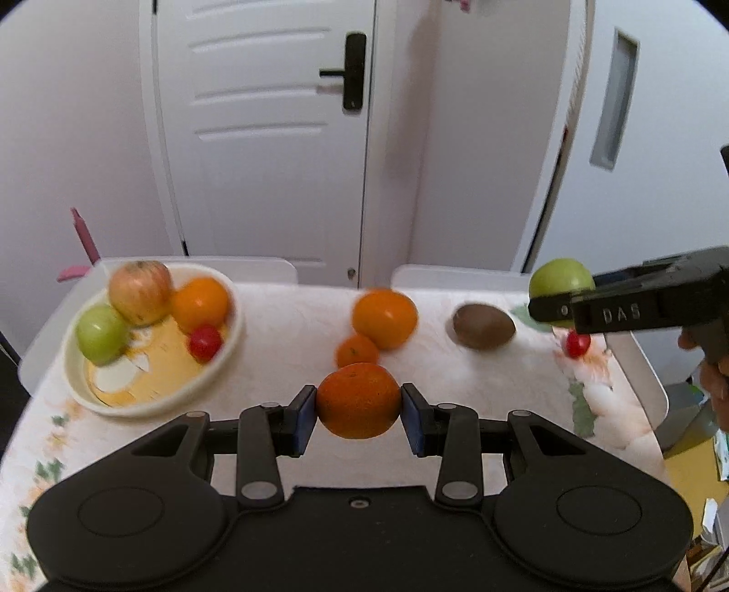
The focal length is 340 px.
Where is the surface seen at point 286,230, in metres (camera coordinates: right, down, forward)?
(-0.284, -0.333, 1.278)

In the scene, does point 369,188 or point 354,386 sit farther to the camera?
point 369,188

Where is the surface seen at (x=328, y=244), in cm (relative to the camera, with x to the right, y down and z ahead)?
(-12.5, -28.1, 132.6)

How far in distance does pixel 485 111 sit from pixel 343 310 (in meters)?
0.45

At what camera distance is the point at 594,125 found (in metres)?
0.29

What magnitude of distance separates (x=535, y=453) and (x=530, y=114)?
44.5 centimetres

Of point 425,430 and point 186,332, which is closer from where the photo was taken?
point 425,430

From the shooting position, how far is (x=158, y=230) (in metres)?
1.17

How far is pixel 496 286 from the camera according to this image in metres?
0.37

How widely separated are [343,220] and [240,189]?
0.41m

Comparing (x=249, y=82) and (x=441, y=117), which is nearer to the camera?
(x=441, y=117)

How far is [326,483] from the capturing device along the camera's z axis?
218 mm

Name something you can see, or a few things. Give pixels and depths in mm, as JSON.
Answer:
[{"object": "large orange", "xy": [385, 319], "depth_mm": 291}, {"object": "small mandarin", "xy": [358, 351], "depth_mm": 274}, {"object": "lone cherry tomato", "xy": [577, 344], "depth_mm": 310}, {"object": "reddish apple", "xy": [140, 292], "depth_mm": 273}, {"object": "kiwi", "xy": [484, 326], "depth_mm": 307}, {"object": "table", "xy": [283, 319], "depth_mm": 337}]

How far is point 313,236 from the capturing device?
1301 mm

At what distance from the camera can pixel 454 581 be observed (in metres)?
0.04

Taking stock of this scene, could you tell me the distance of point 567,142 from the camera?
0.32 meters

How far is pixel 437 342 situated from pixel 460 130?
558 mm

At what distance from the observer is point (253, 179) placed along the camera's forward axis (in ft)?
3.71
